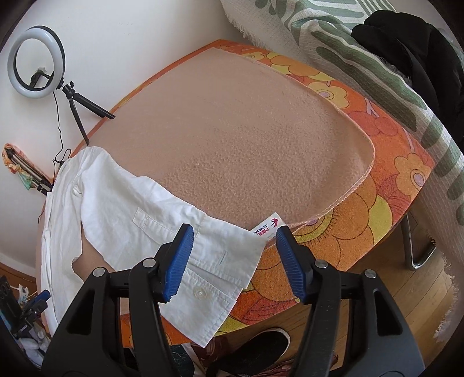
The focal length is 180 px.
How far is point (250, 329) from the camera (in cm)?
38.6
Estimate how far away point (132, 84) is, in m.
0.451
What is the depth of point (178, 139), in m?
0.228
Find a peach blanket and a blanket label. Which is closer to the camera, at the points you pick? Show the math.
Peach blanket: pixel (246, 124), depth ≈ 19.7 cm
Blanket label: pixel (268, 228), depth ≈ 13.5 cm
Compare the depths: 13.5 < 19.7
Closer to the camera: blanket label
